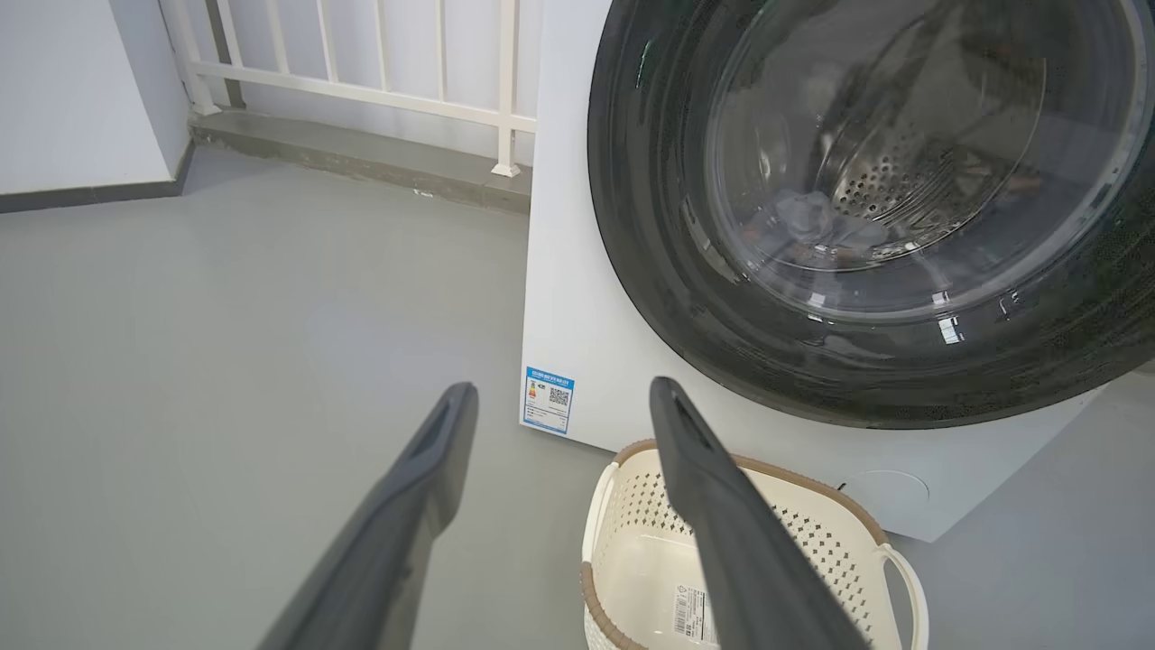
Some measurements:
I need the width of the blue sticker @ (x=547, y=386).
5.7cm
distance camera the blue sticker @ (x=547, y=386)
53.2cm
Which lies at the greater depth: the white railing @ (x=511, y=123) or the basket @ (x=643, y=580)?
the white railing
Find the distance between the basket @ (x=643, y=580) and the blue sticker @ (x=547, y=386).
23.2cm
